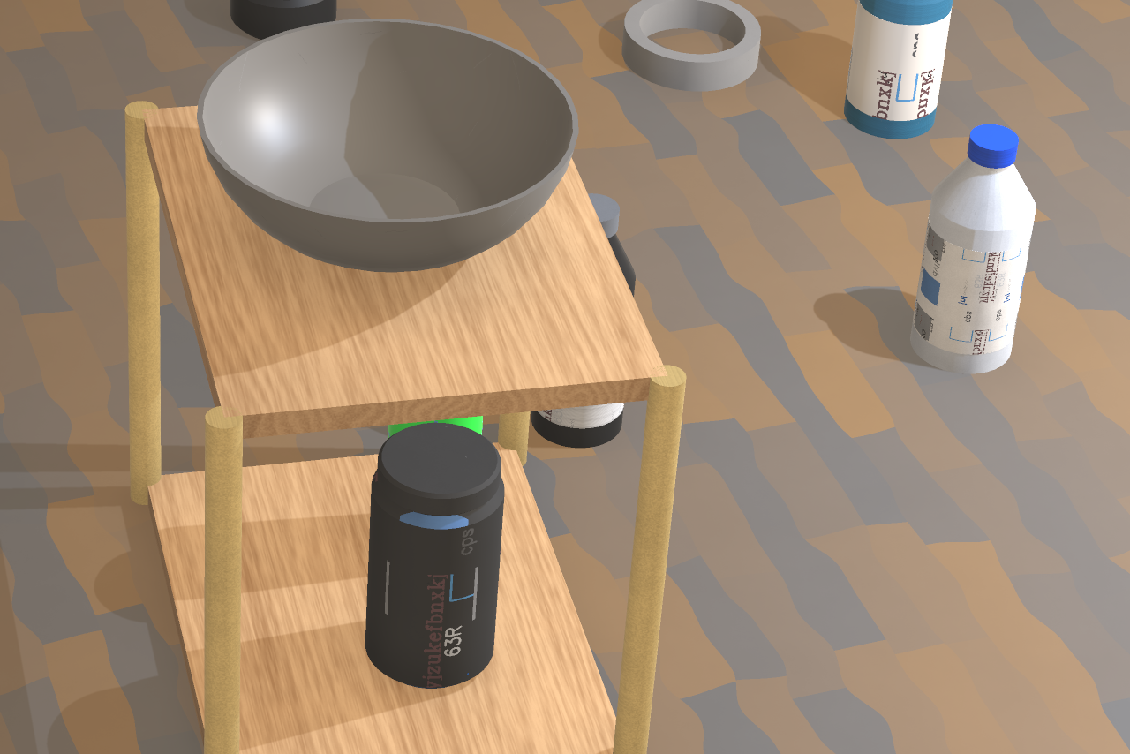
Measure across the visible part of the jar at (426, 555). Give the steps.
True size ≈ 6.9 cm
Endpoints: (369, 553), (499, 558)
Size in the image = √((499 − 369)² + (558 − 553)²) = 130 px
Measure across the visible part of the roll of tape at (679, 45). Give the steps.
True size ≈ 9.6 cm
Endpoints: (622, 45), (758, 45)
Size in the image = 758 − 622 = 136 px
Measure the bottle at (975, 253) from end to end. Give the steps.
True size ≈ 16.3 cm
Endpoints: (956, 371), (996, 125)
Size in the image = √((996 − 956)² + (371 − 125)²) = 249 px
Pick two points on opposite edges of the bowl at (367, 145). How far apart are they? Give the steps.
True size ≈ 19.0 cm
Endpoints: (203, 145), (575, 145)
Size in the image = 575 − 203 = 372 px
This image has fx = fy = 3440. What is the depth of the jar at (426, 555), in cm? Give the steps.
Distance from the camera = focal length × true size / size in the image = 3440 × 6.9 / 130 = 182.6 cm
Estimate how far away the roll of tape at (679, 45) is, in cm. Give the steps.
Distance from the camera = focal length × true size / size in the image = 3440 × 9.6 / 136 = 242.8 cm
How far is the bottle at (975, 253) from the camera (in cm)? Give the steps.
Distance from the camera = focal length × true size / size in the image = 3440 × 16.3 / 249 = 225.2 cm
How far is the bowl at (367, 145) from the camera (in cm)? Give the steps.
Distance from the camera = focal length × true size / size in the image = 3440 × 19.0 / 372 = 175.7 cm
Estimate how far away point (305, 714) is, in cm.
185.6
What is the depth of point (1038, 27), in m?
2.530
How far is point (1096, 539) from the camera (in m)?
2.045
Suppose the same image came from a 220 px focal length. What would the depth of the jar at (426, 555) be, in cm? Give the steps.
Distance from the camera = focal length × true size / size in the image = 220 × 6.9 / 130 = 11.7 cm
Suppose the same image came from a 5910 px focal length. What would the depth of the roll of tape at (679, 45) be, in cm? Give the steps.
Distance from the camera = focal length × true size / size in the image = 5910 × 9.6 / 136 = 417.2 cm
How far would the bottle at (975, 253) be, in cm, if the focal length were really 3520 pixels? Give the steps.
Distance from the camera = focal length × true size / size in the image = 3520 × 16.3 / 249 = 230.4 cm
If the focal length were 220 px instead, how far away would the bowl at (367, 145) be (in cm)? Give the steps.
Distance from the camera = focal length × true size / size in the image = 220 × 19.0 / 372 = 11.2 cm
